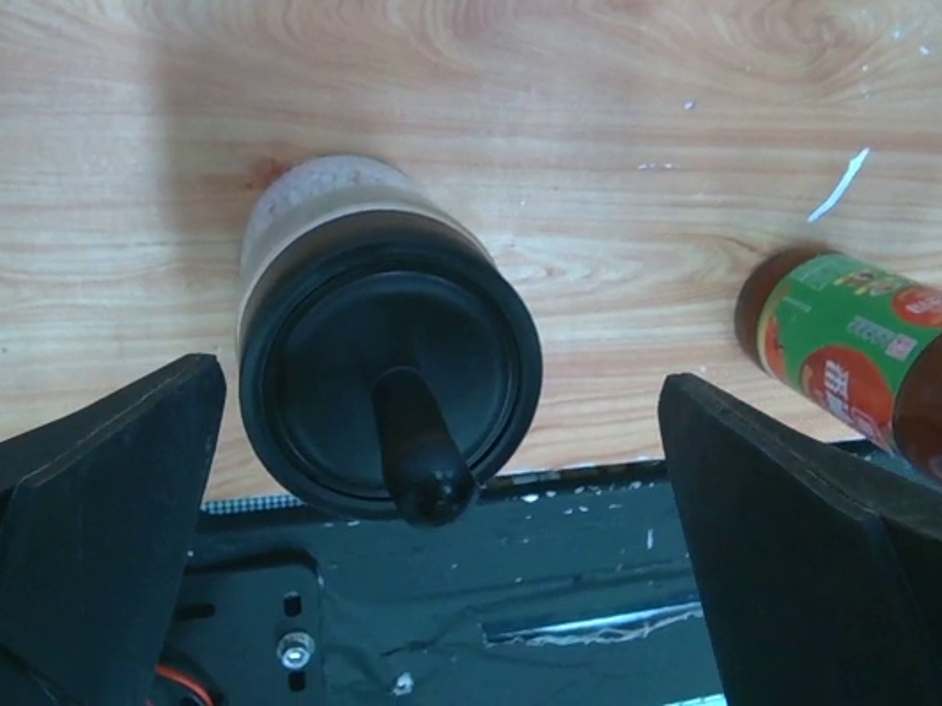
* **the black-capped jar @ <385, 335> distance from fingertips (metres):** 0.014
